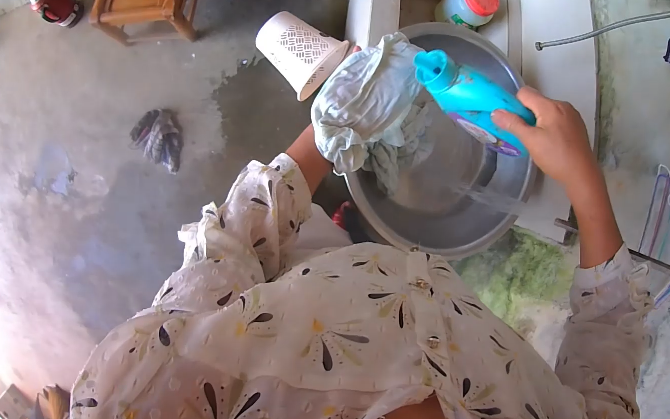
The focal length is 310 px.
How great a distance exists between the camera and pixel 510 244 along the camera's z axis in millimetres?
1087

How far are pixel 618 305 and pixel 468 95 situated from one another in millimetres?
314

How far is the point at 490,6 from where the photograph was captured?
0.84 meters

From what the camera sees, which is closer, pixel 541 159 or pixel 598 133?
pixel 541 159

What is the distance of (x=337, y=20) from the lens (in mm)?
1174

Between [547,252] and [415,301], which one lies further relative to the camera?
[547,252]

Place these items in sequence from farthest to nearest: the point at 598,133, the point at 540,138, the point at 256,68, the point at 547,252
the point at 256,68 > the point at 547,252 > the point at 598,133 > the point at 540,138

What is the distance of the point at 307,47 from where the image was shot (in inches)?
38.21

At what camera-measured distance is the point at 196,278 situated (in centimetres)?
25.6

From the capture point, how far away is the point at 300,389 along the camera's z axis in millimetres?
167

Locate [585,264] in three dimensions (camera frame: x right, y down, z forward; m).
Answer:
(0.284, 0.074, 0.268)

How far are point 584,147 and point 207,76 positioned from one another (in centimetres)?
128.9

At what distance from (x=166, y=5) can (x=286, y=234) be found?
3.128ft

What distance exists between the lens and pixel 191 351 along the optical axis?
0.16 m

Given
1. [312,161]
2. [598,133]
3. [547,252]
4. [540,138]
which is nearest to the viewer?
[540,138]

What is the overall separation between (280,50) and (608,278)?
1.11 metres

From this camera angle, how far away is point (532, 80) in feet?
3.06

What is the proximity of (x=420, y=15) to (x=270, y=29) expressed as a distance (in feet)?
2.22

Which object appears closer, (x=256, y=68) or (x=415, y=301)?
(x=415, y=301)

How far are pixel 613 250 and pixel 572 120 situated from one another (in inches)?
5.99

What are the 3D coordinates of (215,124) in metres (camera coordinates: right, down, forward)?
(-0.500, -0.336, 1.178)

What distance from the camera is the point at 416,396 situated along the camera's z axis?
0.16 m

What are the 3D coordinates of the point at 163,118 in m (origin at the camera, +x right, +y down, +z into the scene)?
(-0.695, -0.343, 1.069)
